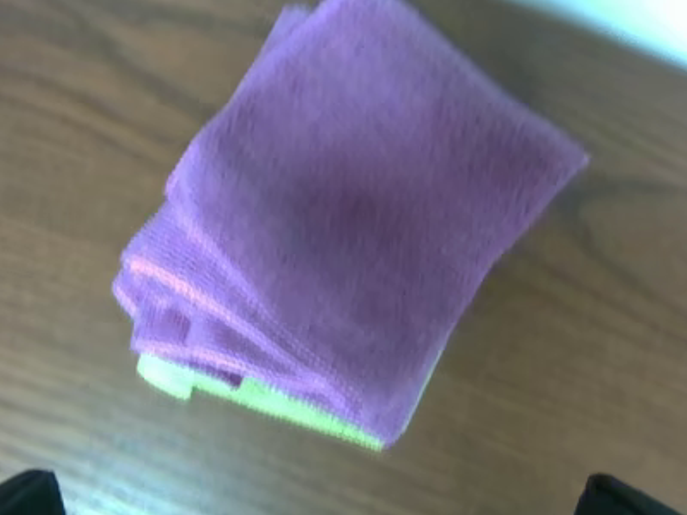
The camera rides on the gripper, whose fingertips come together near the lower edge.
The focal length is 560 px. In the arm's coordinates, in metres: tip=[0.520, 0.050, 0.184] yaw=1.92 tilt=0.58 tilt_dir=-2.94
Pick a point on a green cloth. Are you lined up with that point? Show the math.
Green cloth: pixel (258, 397)
Spot straight below the gripper: (273, 415)
Error right in the picture ≈ -0.008 m
Error up in the picture ≈ 0.009 m
Picture right, in the arm's axes = (cos(yaw), sin(yaw)) = (cos(1.92), sin(1.92)) = (-0.342, 0.940)
Picture up, in the arm's axes = (-sin(yaw), cos(yaw)) = (-0.940, -0.342)
Move = error right * picture right + error up * picture up = -0.008 * (-0.342, 0.940) + 0.009 * (-0.940, -0.342) = (-0.006, -0.011) m
Goal = tip + move = (0.520, 0.050) + (-0.006, -0.011) = (0.514, 0.039) m
Distance to move = sqrt((-0.006)^2 + (-0.011)^2) = 0.013 m
Lined up (within 0.02 m)? 0.013 < 0.02, so yes
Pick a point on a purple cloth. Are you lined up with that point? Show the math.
Purple cloth: pixel (371, 170)
Spot straight below the gripper: (273, 415)
Error right in the picture ≈ 0.035 m
Error up in the picture ≈ 0.102 m
Picture right, in the arm's axes = (cos(yaw), sin(yaw)) = (cos(1.92), sin(1.92)) = (-0.342, 0.940)
Picture up, in the arm's axes = (-sin(yaw), cos(yaw)) = (-0.940, -0.342)
Move = error right * picture right + error up * picture up = 0.035 * (-0.342, 0.940) + 0.102 * (-0.940, -0.342) = (-0.108, -0.002) m
Goal = tip + move = (0.520, 0.050) + (-0.108, -0.002) = (0.412, 0.048) m
Distance to move = sqrt((-0.108)^2 + (-0.002)^2) = 0.108 m
Lined up (within 0.02 m)? 0.108 >= 0.02, so no
